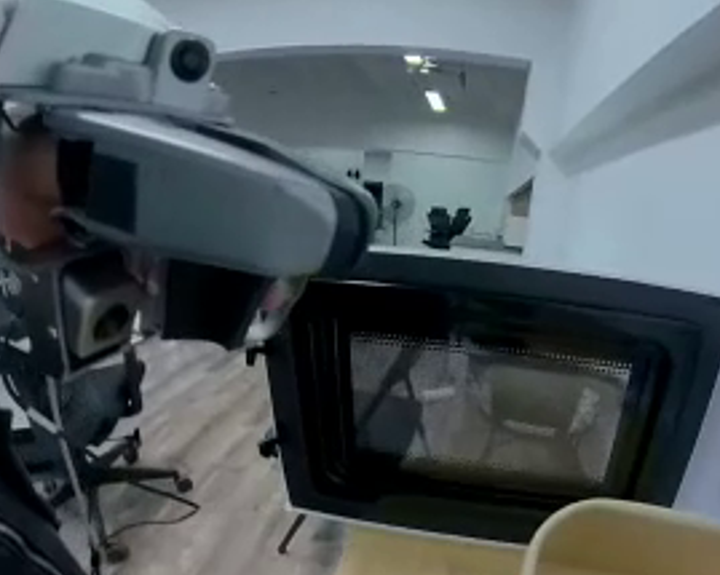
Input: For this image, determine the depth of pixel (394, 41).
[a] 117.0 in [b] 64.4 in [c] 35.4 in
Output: a
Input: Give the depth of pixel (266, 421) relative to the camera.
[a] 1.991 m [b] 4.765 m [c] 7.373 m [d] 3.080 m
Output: a
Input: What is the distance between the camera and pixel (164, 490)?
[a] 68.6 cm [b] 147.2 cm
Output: b
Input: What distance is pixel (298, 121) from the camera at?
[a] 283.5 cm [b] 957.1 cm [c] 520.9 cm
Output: c
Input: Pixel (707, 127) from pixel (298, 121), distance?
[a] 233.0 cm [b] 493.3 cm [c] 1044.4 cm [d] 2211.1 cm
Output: b
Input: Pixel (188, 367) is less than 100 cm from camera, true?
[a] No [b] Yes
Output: a
